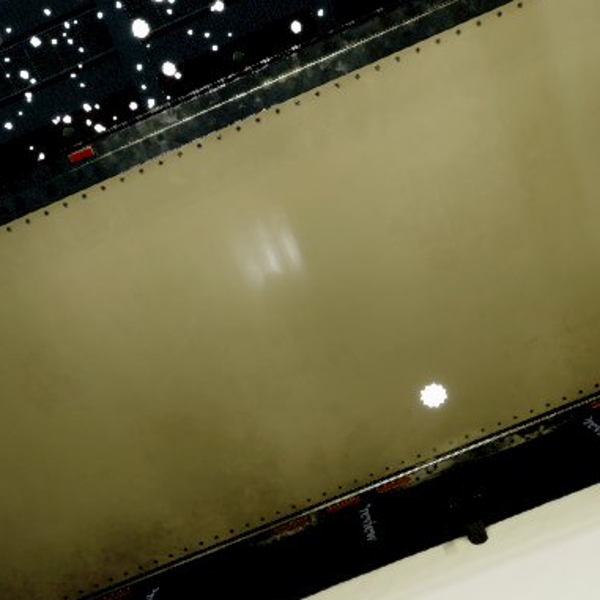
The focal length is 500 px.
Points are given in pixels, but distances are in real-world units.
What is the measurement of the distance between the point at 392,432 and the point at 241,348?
1.19 metres

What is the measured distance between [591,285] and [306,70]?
87.1 inches

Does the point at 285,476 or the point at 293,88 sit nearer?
the point at 293,88

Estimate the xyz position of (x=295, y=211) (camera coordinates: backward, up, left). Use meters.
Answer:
(-3.06, 0.51, 0.02)

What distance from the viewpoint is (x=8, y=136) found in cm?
2296

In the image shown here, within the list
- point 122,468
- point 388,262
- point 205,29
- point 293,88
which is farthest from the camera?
point 205,29

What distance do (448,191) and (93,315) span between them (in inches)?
89.8

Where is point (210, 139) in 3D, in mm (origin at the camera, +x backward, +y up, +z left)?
(-2969, 892, 498)

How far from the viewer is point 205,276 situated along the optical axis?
3125mm

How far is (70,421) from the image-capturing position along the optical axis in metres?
3.29

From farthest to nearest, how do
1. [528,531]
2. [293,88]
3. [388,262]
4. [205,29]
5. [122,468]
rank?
[205,29] > [528,531] > [122,468] > [388,262] > [293,88]

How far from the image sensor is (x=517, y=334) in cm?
327

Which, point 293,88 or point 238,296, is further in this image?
point 238,296

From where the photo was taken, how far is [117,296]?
313cm

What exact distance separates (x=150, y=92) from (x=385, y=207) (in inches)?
874

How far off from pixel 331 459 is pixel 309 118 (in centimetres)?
218

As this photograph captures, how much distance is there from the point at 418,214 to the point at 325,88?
2.91 ft

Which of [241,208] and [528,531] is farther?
[528,531]

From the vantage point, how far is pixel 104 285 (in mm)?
3119

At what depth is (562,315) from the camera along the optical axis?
3248 mm

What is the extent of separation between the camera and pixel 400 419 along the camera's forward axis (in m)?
3.36

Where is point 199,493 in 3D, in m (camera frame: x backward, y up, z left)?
(-3.43, -1.36, 0.70)

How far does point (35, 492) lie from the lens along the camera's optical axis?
3.39 metres
